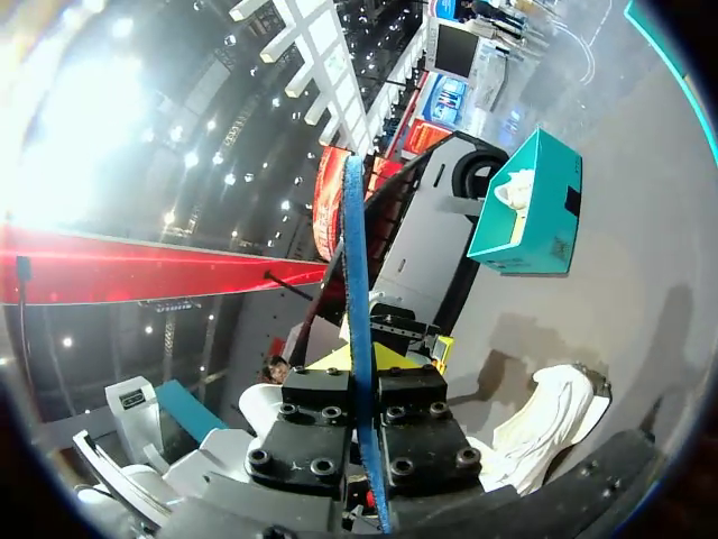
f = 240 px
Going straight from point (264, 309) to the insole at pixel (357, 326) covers 7.22m.
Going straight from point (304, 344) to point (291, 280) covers 4.21m.
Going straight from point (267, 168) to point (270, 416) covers 6.48m.
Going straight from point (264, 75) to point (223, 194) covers 3.41m.
